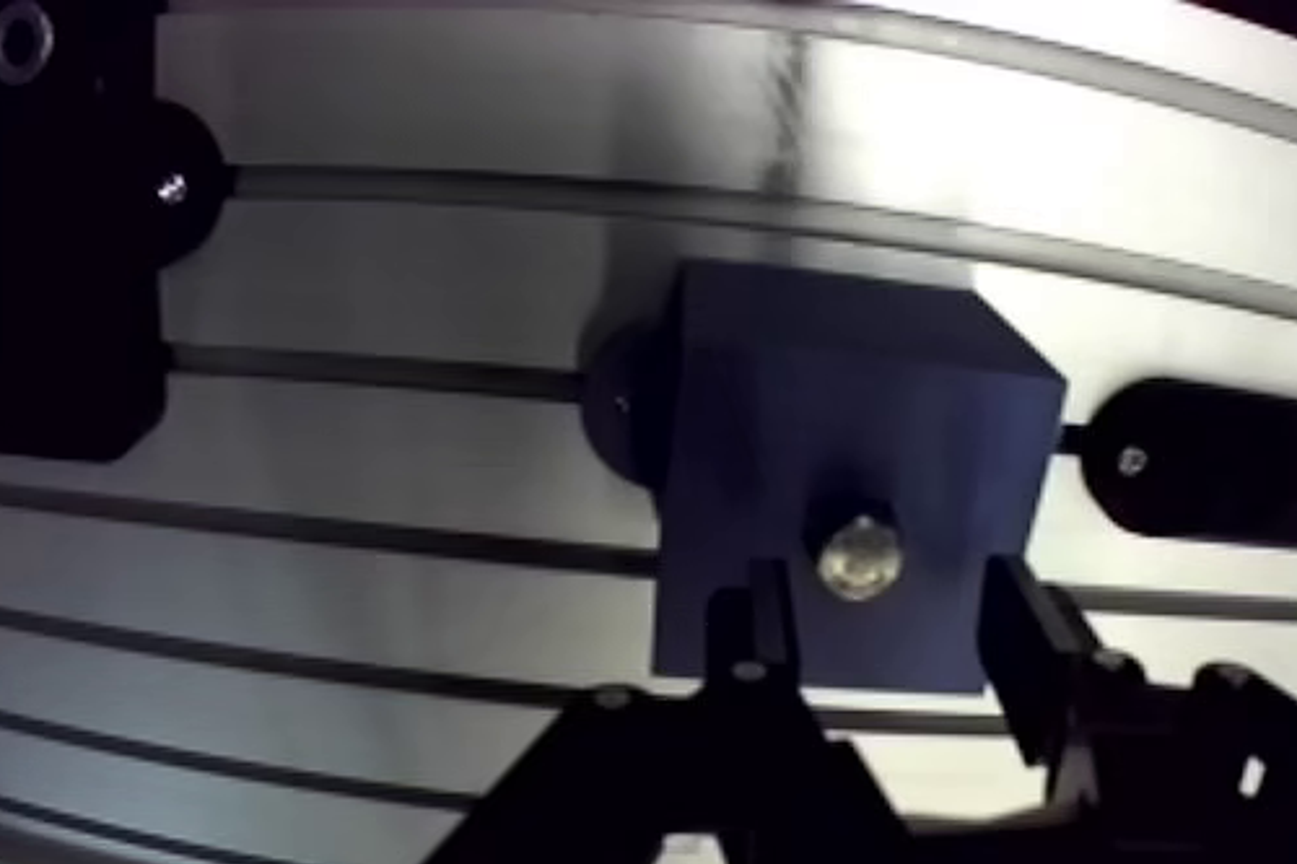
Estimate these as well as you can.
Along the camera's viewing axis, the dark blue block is 7.1 inches out.
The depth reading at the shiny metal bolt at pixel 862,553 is 7.3 inches.
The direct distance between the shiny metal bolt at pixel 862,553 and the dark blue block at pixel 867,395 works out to 1.2 inches.
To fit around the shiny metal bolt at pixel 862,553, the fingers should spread 0.6 inches.
